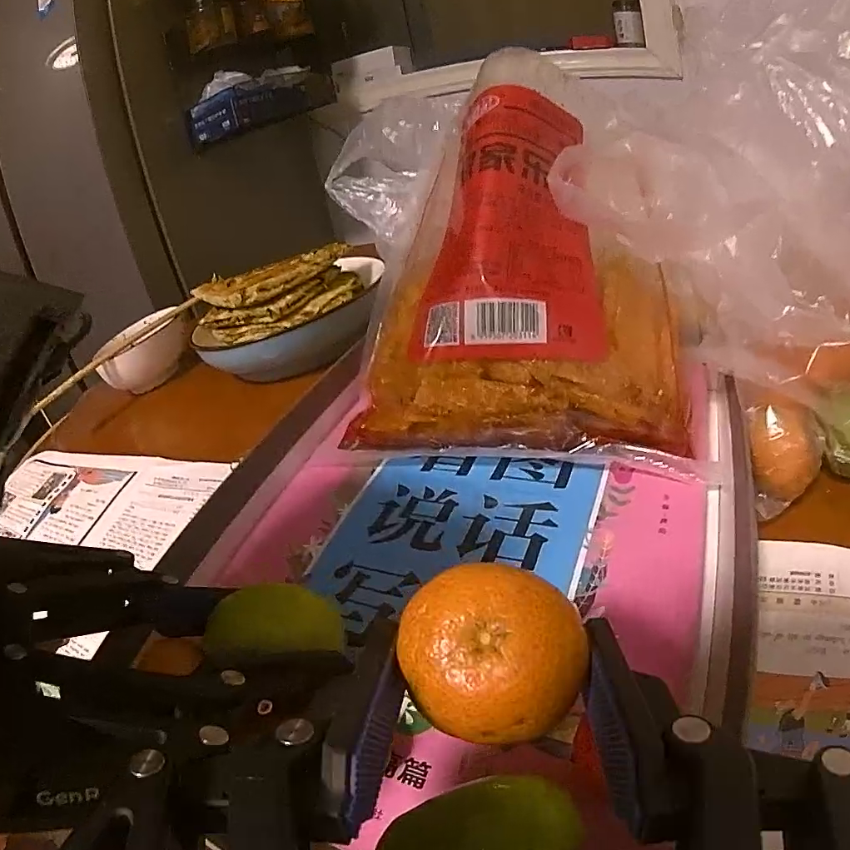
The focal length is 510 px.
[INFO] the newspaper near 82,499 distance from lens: 30.9 centimeters
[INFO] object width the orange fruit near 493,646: 4.0 centimeters
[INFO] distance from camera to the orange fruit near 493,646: 9.5 centimeters
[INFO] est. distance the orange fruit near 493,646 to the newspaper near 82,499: 39.4 centimeters
